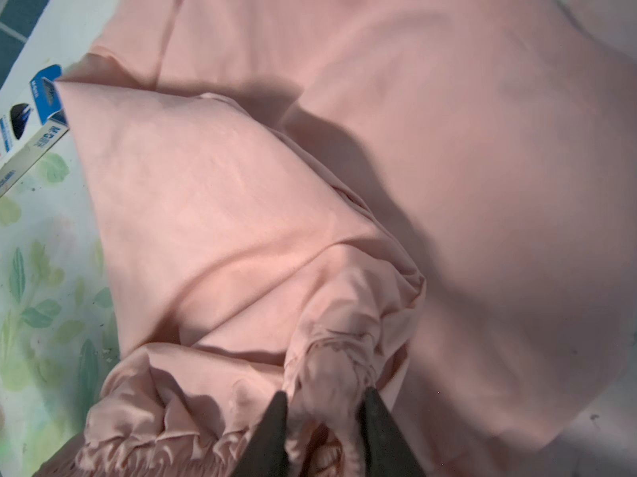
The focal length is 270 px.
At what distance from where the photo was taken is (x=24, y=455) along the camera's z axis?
0.23m

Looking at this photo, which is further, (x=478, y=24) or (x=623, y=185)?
(x=478, y=24)

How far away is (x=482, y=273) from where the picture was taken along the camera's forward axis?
13.0 cm

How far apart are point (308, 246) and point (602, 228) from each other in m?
0.13

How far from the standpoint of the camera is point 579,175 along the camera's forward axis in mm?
123

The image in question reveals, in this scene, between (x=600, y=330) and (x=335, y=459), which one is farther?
(x=600, y=330)

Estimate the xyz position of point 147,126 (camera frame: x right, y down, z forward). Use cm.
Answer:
(-8.6, -5.2, 13.7)

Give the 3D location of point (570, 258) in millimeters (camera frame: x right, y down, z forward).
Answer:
(114, 8, 121)

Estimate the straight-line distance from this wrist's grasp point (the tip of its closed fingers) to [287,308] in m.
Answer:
0.05

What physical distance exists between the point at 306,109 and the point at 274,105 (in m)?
0.02

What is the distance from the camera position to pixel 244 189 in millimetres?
130

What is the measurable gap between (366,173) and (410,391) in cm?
10.8

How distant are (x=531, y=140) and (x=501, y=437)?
0.13 meters

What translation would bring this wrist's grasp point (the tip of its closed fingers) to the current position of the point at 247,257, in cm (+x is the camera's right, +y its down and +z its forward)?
(-3.7, -4.4, 4.7)

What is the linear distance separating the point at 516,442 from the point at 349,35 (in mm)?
211

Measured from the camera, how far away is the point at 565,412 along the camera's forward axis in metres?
0.12

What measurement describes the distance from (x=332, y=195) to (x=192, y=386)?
0.13 meters

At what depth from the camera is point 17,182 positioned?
0.879 ft

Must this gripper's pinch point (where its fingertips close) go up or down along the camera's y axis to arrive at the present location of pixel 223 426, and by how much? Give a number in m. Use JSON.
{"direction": "down", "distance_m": 0.044}

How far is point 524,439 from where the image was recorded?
122mm

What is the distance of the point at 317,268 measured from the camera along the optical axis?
127 millimetres

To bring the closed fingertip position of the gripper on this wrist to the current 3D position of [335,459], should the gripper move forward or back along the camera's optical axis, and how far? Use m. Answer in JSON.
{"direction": "back", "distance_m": 0.022}

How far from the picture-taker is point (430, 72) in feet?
0.47

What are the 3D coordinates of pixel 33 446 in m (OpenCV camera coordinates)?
(-0.248, 0.169, 0.230)

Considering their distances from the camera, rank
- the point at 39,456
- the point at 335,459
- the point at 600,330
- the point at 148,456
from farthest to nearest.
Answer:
the point at 39,456 > the point at 148,456 > the point at 600,330 > the point at 335,459

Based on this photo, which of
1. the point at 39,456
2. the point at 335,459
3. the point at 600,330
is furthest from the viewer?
the point at 39,456
